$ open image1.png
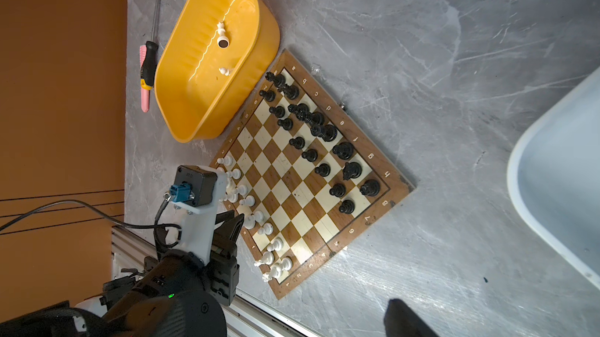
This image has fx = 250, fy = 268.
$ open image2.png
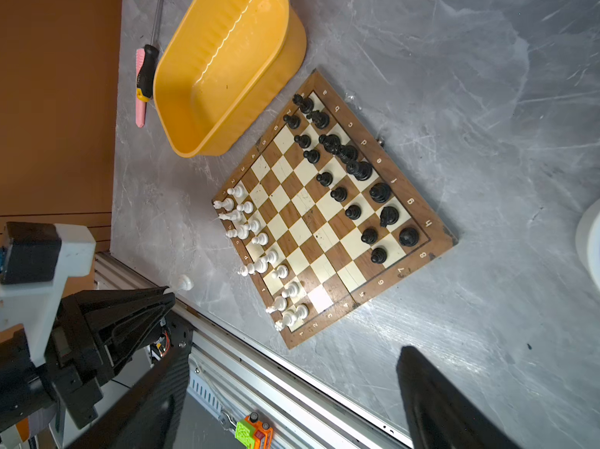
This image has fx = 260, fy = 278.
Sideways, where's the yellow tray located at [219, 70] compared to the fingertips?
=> Left 11.1 centimeters.
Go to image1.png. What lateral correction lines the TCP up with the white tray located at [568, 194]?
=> Right 23.3 centimeters.
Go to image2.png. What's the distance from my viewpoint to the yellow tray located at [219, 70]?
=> 41.3 centimeters.
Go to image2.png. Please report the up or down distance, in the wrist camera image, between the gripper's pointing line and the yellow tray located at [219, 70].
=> Up 9.3 centimeters.
